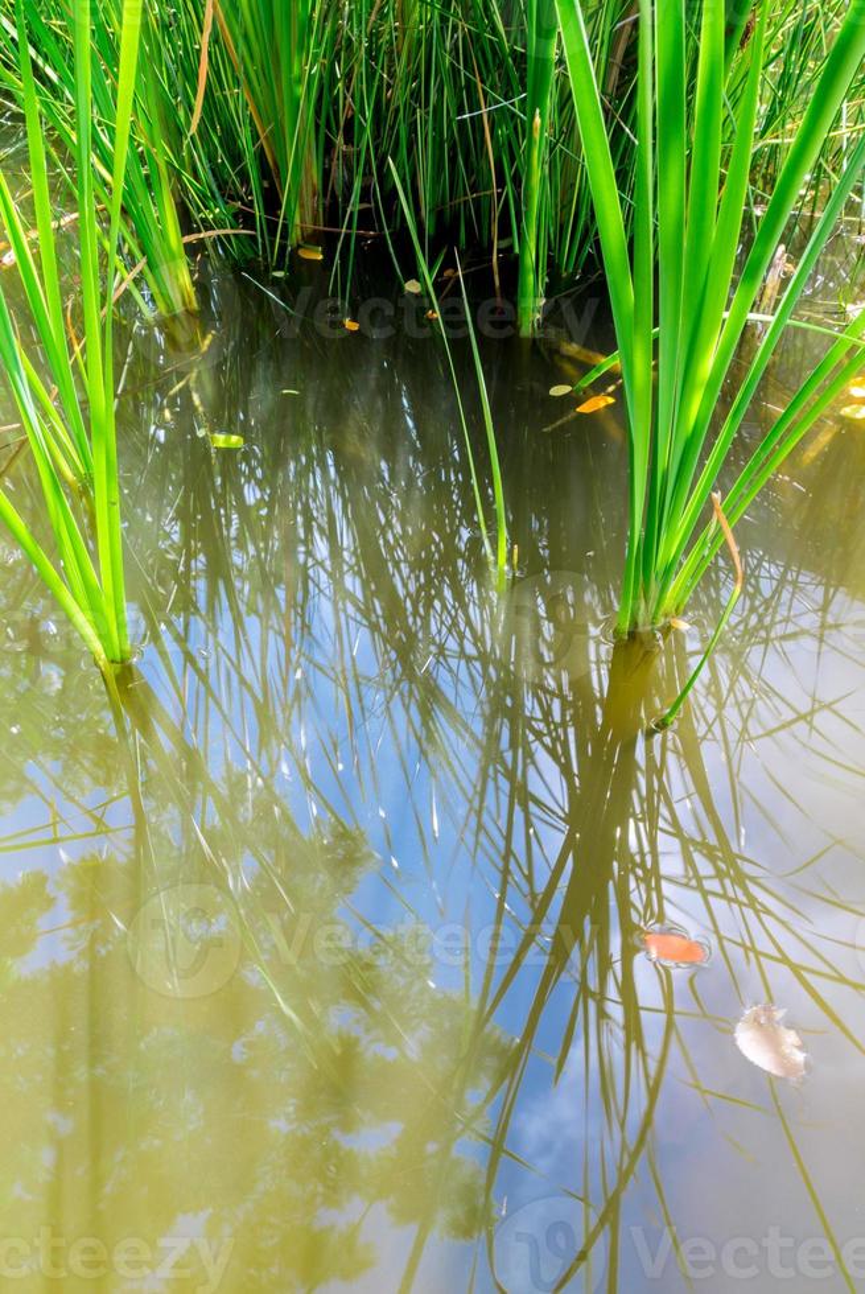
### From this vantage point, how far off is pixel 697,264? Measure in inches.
43.8 inches

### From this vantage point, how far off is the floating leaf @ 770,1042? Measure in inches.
41.3 inches

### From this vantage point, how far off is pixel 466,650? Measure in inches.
55.0 inches

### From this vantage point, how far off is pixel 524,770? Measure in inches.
49.8 inches

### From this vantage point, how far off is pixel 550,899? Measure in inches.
45.4 inches

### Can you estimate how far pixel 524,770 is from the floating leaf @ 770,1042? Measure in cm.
35.2 centimetres

